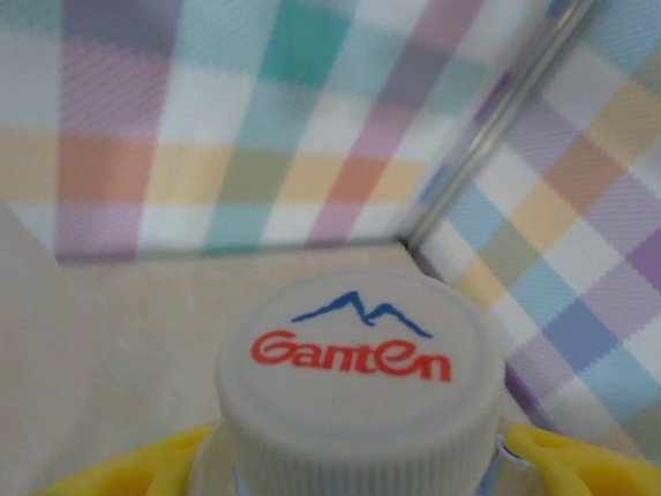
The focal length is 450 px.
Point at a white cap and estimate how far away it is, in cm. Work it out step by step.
Pixel: (360, 383)
Endpoints: (223, 411), (498, 411)
Apparent size = 498 - 223 = 275 px
Actual size ≈ 4.1 cm
Depth = focal length × actual size / apparent size = 450 × 4.1 / 275 = 6.7 cm
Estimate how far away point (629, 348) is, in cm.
64.8
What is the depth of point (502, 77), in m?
0.690
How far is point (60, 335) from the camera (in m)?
0.458
